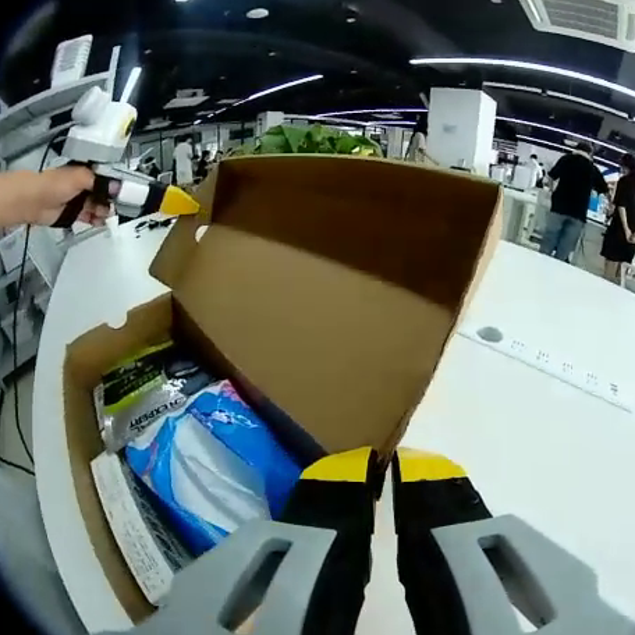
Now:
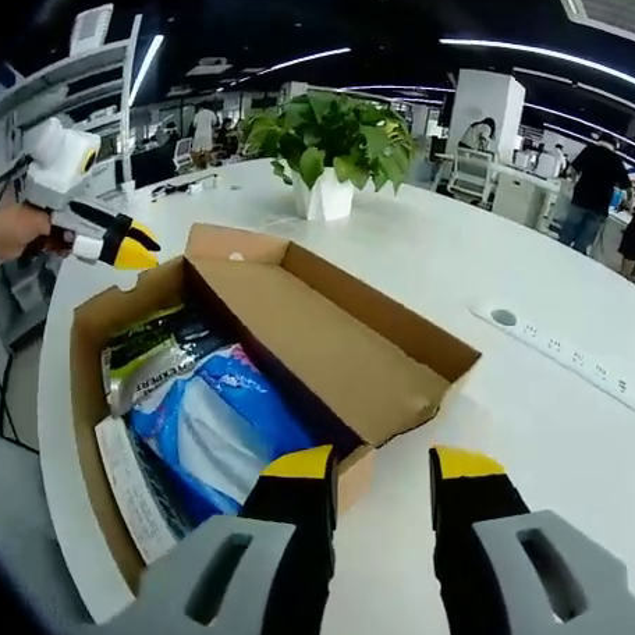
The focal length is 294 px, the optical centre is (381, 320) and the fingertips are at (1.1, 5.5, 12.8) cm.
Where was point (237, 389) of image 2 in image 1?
[228, 425]
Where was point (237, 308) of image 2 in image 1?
[223, 344]
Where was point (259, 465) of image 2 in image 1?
[256, 499]
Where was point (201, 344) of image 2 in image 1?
[191, 380]
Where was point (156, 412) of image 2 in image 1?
[150, 449]
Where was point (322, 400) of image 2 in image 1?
[311, 433]
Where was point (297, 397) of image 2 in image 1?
[287, 431]
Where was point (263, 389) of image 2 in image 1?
[254, 424]
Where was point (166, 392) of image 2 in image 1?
[158, 429]
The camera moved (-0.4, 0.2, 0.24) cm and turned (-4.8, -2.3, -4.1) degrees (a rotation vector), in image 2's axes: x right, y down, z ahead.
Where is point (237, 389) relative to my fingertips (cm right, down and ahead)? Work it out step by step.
Same point in image 1: (228, 425)
Lens distortion: too large to triangulate
Estimated depth ≈ 16.1 cm
Right of the camera ≈ -8.8 cm
Down from the camera ≈ 4.2 cm
From the fingertips = (right, down, depth) − fingertips = (-8.8, 4.2, 16.1) − (1.1, 5.5, 12.8) = (-9.9, -1.3, 3.3) cm
Would closing now pinch that exact spot? no
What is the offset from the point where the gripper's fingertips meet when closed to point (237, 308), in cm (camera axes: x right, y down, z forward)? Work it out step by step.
Same point in image 1: (223, 344)
Lens distortion: too large to triangulate
Estimated depth ≈ 21.9 cm
Right of the camera ≈ -11.7 cm
Down from the camera ≈ -1.0 cm
From the fingertips = (right, down, depth) − fingertips = (-11.7, -1.0, 21.9) − (1.1, 5.5, 12.8) = (-12.8, -6.5, 9.1) cm
Would closing now pinch that exact spot? no
